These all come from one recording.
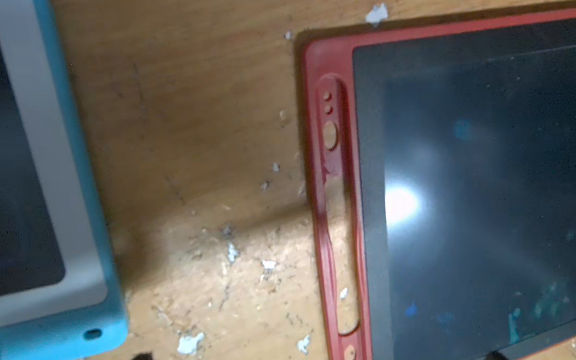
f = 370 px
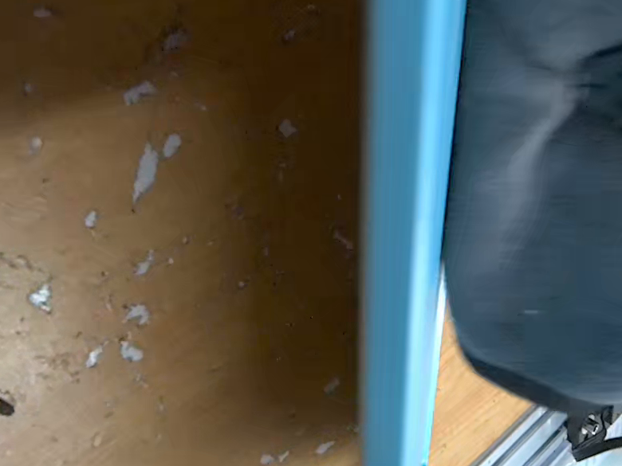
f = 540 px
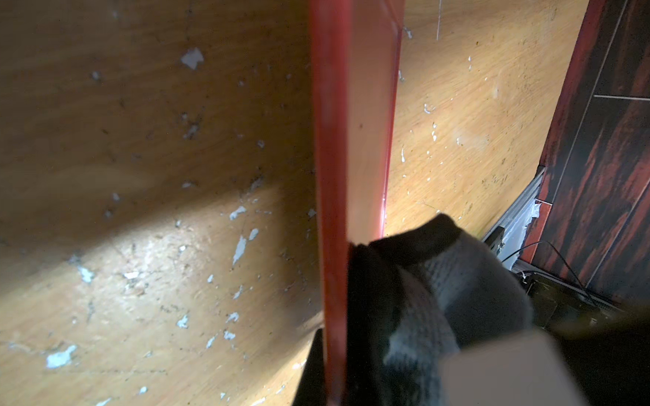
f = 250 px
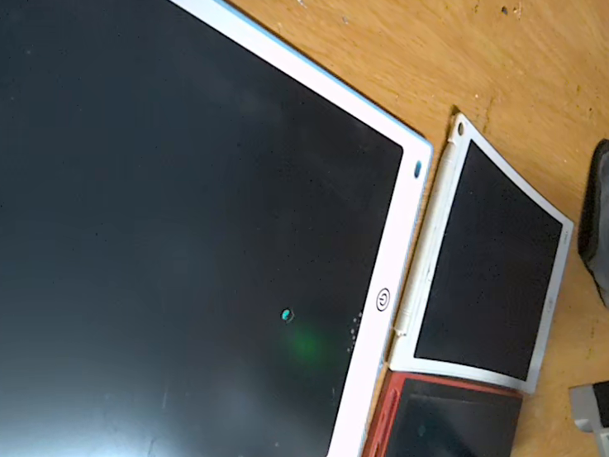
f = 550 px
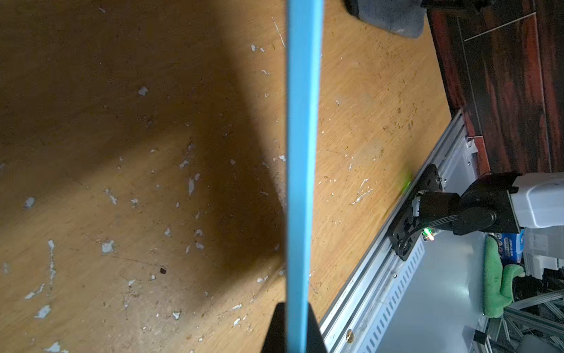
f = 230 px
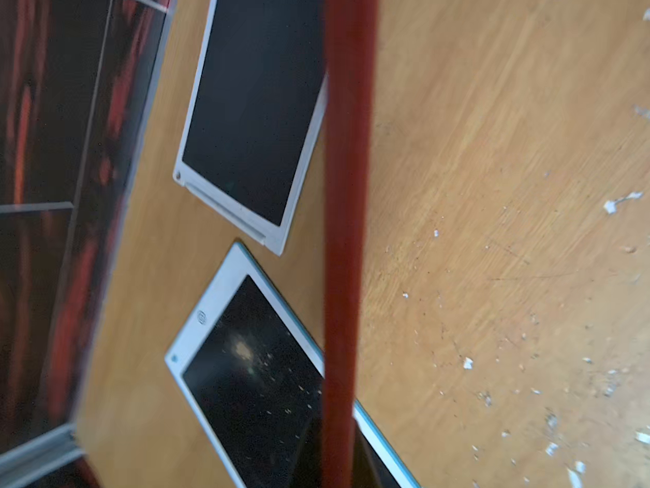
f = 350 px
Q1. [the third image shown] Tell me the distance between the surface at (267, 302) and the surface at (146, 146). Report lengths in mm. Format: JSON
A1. {"result_mm": 104}

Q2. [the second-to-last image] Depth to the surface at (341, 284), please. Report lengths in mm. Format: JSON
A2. {"result_mm": 330}

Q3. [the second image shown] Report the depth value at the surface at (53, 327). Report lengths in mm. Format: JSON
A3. {"result_mm": 155}

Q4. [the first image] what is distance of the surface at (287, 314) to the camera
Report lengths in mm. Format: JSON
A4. {"result_mm": 134}

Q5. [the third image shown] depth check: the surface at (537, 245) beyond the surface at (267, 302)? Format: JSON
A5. {"result": true}

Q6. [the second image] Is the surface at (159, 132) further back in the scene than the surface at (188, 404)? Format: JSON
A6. {"result": false}

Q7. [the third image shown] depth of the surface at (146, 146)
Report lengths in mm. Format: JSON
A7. {"result_mm": 90}

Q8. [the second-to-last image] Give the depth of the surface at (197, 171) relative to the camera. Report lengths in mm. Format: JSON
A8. {"result_mm": 217}

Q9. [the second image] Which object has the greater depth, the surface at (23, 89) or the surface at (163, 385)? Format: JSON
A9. {"result": "surface at (163, 385)"}

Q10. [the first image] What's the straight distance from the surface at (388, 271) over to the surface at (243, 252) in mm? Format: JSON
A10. {"result_mm": 54}

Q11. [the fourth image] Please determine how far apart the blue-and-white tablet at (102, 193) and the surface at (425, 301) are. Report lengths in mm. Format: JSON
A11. {"result_mm": 235}

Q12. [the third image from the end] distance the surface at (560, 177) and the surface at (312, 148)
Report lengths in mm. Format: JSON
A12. {"result_mm": 346}

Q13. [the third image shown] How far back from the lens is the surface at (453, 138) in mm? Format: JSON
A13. {"result_mm": 238}

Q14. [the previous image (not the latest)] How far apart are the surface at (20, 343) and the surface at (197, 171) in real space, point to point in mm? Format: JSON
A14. {"result_mm": 154}

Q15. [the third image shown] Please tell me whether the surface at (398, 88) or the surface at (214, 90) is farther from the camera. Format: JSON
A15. {"result": "surface at (398, 88)"}

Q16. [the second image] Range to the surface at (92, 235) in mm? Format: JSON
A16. {"result_mm": 154}

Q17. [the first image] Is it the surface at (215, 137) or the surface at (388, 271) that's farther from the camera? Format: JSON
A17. {"result": "surface at (388, 271)"}

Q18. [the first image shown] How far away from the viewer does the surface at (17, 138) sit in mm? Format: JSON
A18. {"result_mm": 95}

